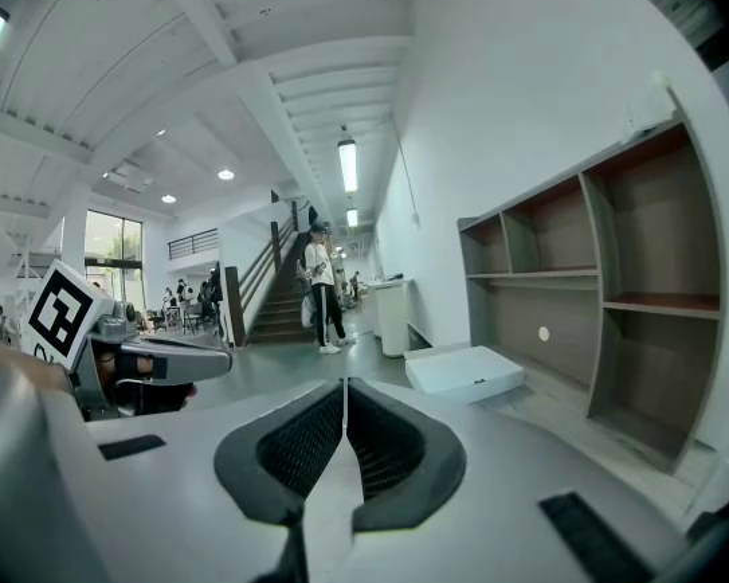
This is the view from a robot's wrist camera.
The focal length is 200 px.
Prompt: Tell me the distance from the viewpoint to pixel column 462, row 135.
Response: ~2.8 feet

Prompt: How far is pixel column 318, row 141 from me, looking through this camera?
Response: ~7.0 feet

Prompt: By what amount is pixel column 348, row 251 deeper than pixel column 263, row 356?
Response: ~6.0 feet

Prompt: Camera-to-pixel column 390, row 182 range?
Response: ~9.1 feet

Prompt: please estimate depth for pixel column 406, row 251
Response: ~8.5 feet

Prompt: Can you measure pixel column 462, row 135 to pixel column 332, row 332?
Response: ~8.1 feet

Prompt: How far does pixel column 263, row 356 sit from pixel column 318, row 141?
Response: ~9.5 feet

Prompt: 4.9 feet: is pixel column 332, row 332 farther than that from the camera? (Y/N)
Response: Y

